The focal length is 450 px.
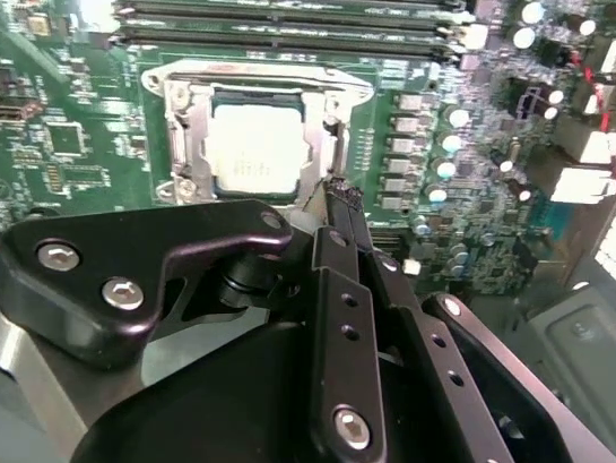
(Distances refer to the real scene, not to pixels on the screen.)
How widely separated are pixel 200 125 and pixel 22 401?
15.1cm

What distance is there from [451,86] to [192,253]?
0.16 meters

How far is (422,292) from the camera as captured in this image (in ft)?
0.90

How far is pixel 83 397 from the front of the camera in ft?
0.21

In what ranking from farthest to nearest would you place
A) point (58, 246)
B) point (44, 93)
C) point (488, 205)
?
1. point (488, 205)
2. point (44, 93)
3. point (58, 246)

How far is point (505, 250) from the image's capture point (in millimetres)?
258

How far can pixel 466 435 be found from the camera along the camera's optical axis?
0.234 ft

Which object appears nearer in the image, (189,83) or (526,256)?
(189,83)

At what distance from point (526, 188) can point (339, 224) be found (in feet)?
0.46

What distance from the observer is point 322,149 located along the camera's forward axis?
0.21 m

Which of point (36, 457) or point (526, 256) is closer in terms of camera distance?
point (36, 457)

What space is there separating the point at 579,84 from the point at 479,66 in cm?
4.7

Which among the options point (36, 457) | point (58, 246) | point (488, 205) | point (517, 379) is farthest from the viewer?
point (488, 205)

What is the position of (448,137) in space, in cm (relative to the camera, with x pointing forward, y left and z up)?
(21.1, -6.6, 4.4)

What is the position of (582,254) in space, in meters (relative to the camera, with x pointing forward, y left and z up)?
(0.223, -0.137, -0.011)

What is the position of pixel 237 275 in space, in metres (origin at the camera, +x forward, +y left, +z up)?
(0.108, 0.017, -0.011)

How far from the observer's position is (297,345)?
8.7cm

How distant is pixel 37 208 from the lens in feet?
0.76

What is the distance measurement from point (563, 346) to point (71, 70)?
0.25 m

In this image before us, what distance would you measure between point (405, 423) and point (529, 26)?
0.18 metres

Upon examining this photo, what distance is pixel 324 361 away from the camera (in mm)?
74

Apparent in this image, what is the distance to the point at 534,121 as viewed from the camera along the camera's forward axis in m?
0.22

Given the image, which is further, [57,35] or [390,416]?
[57,35]
